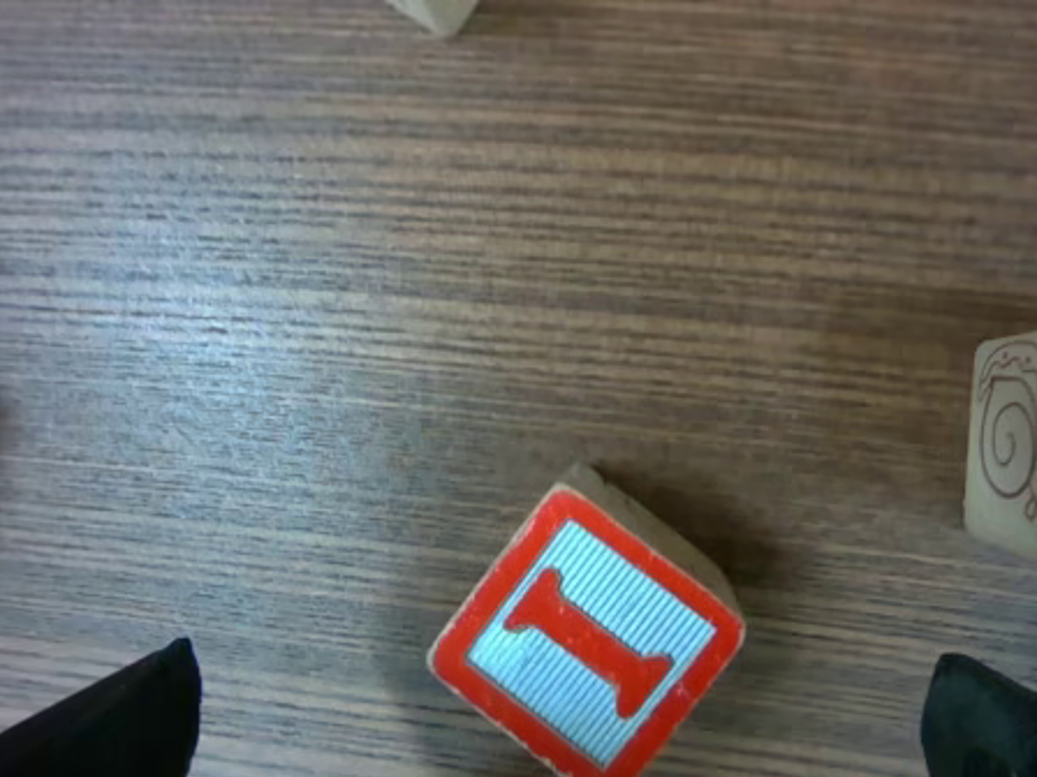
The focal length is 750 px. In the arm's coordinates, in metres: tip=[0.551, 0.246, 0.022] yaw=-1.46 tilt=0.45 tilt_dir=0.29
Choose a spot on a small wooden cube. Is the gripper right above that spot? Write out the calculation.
Small wooden cube: at (593, 637)
Spot straight below the gripper: (560, 689)
Offset right in the image ≈ 0.005 m
Offset up in the image ≈ 0.008 m
Image right, in the arm's axes = (cos(yaw), sin(yaw)) = (cos(-1.46), sin(-1.46)) = (0.111, -0.994)
Image up, in the arm's axes = (-sin(yaw), cos(yaw)) = (0.994, 0.111)
Move = offset right · image right + offset up · image up = 0.005 · (0.111, -0.994) + 0.008 · (0.994, 0.111) = (0.009, -0.004) m
Goal = tip + move = (0.551, 0.246) + (0.009, -0.004) = (0.560, 0.242) m
Length of the move = √(0.009² + (-0.004)²) = 0.010 m
Lined up (within 0.02 m)? 0.010 < 0.02, so yes
